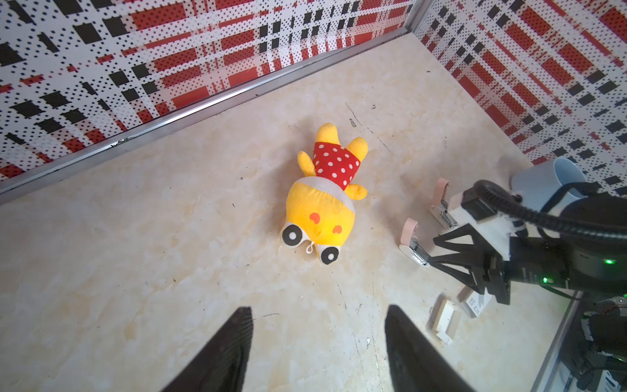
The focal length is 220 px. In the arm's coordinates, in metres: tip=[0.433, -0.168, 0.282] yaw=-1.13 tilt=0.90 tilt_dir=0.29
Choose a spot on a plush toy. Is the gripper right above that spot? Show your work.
Plush toy: at (322, 209)
Going straight down, the gripper lands at: (282, 307)
Gap right in the picture ≈ 0.046 m
Gap up in the picture ≈ 0.120 m
Picture right, in the arm's axes = (cos(yaw), sin(yaw)) = (cos(-1.13), sin(-1.13)) = (0.427, -0.904)
Picture up, in the arm's axes = (-sin(yaw), cos(yaw)) = (0.904, 0.427)
Move = gap right × picture right + gap up × picture up = 0.046 × (0.427, -0.904) + 0.120 × (0.904, 0.427) = (0.128, 0.010) m
New position = tip + move = (0.433, -0.168) + (0.128, 0.010) = (0.561, -0.158) m
Length of the move = √(0.128² + 0.010²) = 0.128 m
Lined up (within 0.02 m)? 0.128 ≥ 0.02, so no
